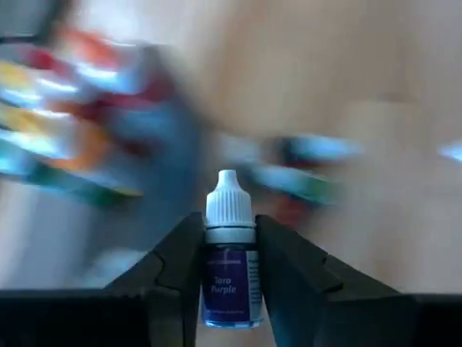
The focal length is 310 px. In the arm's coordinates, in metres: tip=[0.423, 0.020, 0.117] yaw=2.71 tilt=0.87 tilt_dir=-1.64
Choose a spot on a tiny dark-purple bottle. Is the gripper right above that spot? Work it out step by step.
Tiny dark-purple bottle: pixel (231, 260)
Spot straight below the gripper: (235, 230)
Error right in the image ≈ 0.004 m
Error up in the image ≈ -0.014 m
Image right, in the arm's axes = (cos(yaw), sin(yaw)) = (cos(2.71), sin(2.71)) = (-0.908, 0.418)
Image up, in the arm's axes = (-sin(yaw), cos(yaw)) = (-0.418, -0.908)
Move = error right × image right + error up × image up = 0.004 × (-0.908, 0.418) + (-0.014) × (-0.418, -0.908) = (0.002, 0.014) m
Target = tip + move = (0.423, 0.020) + (0.002, 0.014) = (0.425, 0.034) m
Distance to move = √(0.002² + 0.014²) = 0.014 m
Lined up (within 0.02 m)? 0.014 < 0.02, so yes
